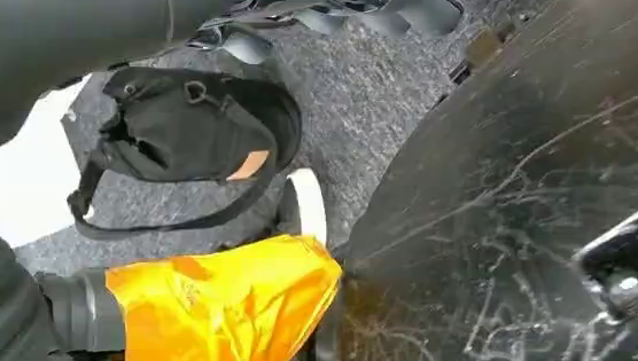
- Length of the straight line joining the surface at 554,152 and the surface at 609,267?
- About 2.3 centimeters, straight-line.
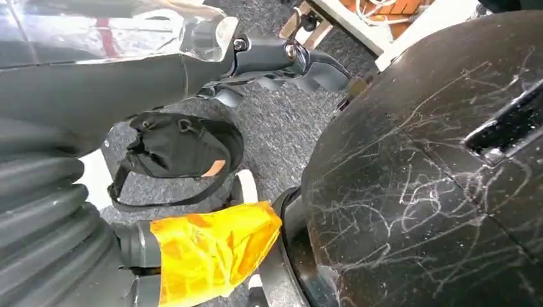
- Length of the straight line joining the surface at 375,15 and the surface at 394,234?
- About 52.3 centimeters, straight-line.
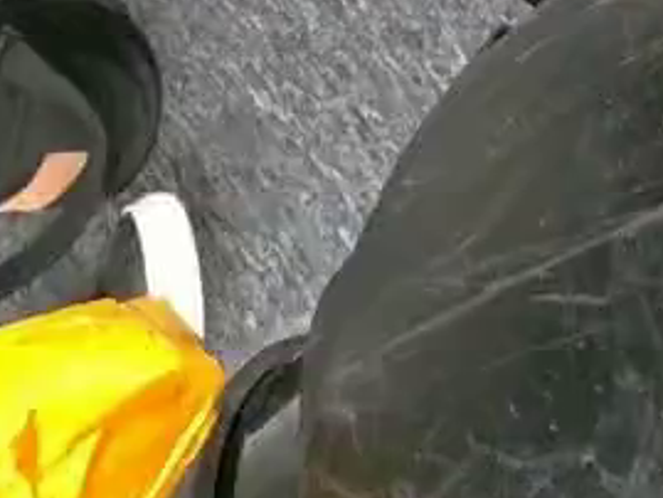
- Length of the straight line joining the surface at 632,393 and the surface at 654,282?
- About 1.0 centimeters, straight-line.
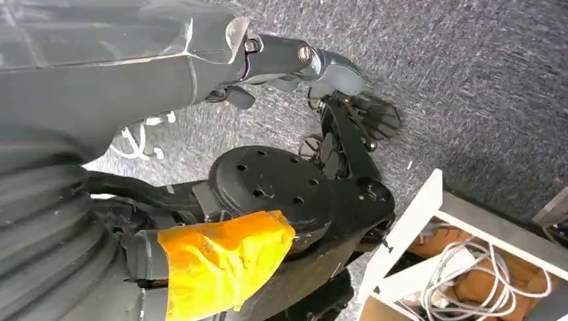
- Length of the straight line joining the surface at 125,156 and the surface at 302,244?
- About 121.4 centimeters, straight-line.
